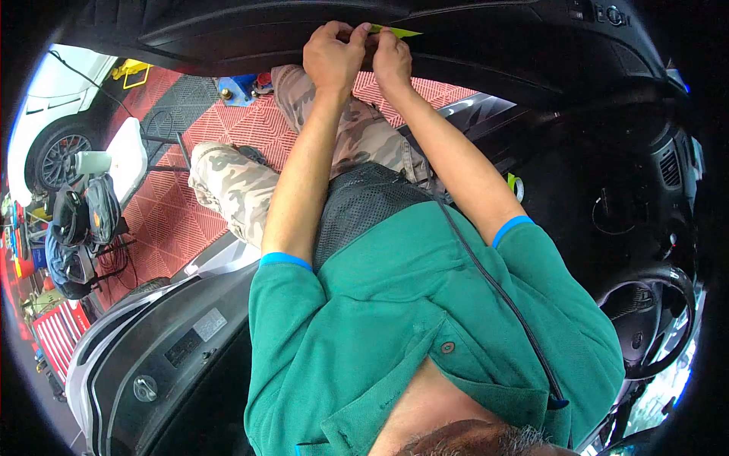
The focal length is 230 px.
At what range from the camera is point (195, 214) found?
967mm

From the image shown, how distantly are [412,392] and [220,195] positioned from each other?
469 mm

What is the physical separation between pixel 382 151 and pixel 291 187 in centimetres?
18.3

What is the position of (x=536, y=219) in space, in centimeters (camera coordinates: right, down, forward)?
(68.5, -5.5, 69.7)

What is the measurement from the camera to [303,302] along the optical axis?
246 millimetres

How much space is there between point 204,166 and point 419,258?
46.5 cm

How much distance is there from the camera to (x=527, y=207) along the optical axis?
677 mm

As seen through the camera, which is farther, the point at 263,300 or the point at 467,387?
the point at 263,300

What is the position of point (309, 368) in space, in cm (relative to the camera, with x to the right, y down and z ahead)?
(-4.7, 12.9, 19.3)

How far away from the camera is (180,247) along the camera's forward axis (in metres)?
1.00

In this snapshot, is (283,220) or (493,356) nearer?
(493,356)

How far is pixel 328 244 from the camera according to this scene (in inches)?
12.26

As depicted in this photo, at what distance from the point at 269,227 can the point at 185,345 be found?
331mm

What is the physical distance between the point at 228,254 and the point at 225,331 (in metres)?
0.34

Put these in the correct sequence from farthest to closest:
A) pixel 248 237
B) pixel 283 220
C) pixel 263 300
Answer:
pixel 248 237 → pixel 283 220 → pixel 263 300

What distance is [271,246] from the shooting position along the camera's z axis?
287 millimetres

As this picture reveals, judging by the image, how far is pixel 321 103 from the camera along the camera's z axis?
0.29m

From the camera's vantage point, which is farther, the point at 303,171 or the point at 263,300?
the point at 303,171

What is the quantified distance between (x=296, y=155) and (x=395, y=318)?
9.30 inches

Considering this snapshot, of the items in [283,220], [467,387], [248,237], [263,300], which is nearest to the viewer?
[467,387]

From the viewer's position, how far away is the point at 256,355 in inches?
8.76

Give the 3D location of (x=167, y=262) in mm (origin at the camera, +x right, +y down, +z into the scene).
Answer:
(-1110, 172, 1018)

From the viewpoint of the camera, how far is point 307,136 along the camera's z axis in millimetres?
291
